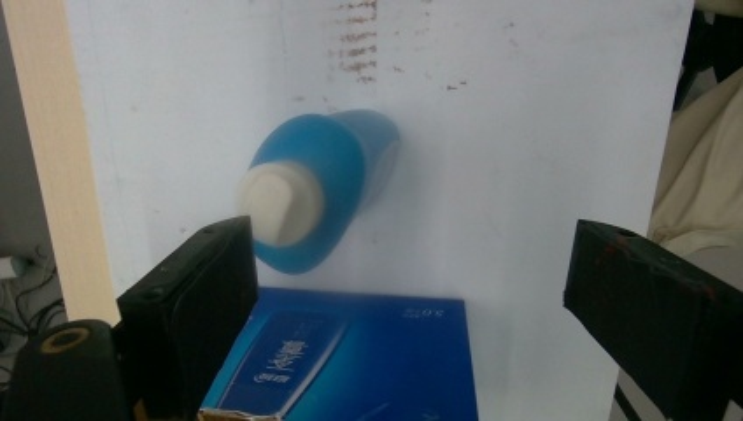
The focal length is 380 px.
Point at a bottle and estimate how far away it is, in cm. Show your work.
Pixel: (323, 160)
Endpoints: (264, 140), (354, 213)
Size in pixels = sqrt((354 - 264)^2 + (213 - 140)^2) = 116 px
True size: about 5.2 cm
Distance from the camera = focal length * true size / size in pixels = 380 * 5.2 / 116 = 17.0 cm
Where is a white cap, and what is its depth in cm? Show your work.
Pixel: (283, 200)
Endpoints: (239, 204), (323, 204)
Size in pixels = 323 - 239 = 84 px
True size: about 3.1 cm
Distance from the camera = focal length * true size / size in pixels = 380 * 3.1 / 84 = 14.0 cm
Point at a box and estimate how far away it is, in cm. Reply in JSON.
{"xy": [344, 356], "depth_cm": 26.6}
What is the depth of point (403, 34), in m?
0.30
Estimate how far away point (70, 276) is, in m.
0.44
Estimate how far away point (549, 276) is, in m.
0.33
